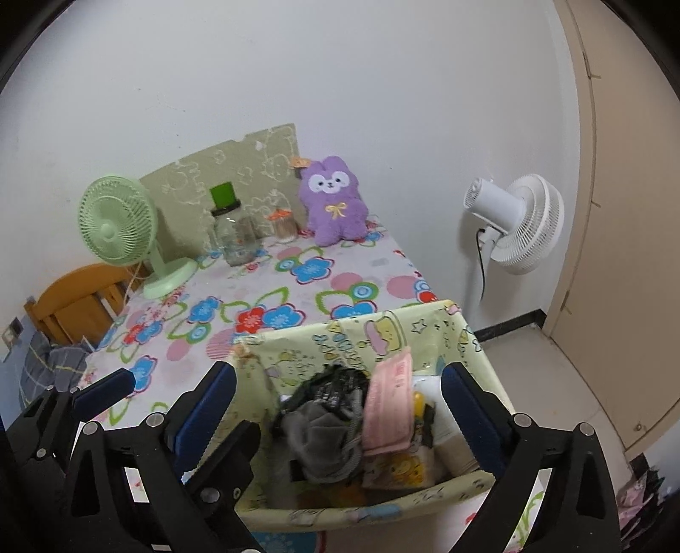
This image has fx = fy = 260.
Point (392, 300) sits 380 mm from the camera.
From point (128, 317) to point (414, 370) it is 630 mm.
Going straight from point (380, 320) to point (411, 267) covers 256 mm.
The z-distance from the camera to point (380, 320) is 214 mm.
